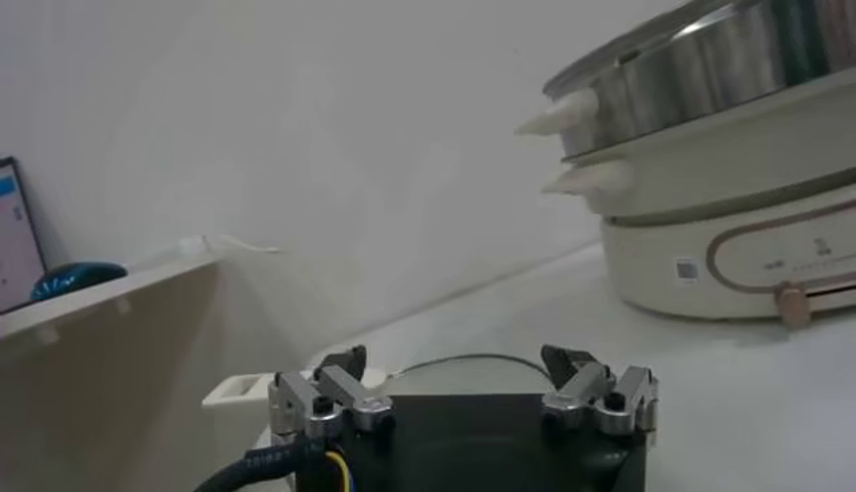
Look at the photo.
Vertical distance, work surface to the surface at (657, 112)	7 inches
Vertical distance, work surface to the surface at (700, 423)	0 inches
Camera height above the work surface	7 inches
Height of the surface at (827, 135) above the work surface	5 inches
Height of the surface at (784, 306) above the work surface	1 inch
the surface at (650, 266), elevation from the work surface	2 inches
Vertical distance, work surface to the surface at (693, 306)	1 inch
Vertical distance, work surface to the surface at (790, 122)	6 inches
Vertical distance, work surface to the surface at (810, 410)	0 inches
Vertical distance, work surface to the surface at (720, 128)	6 inches
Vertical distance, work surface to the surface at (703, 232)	3 inches
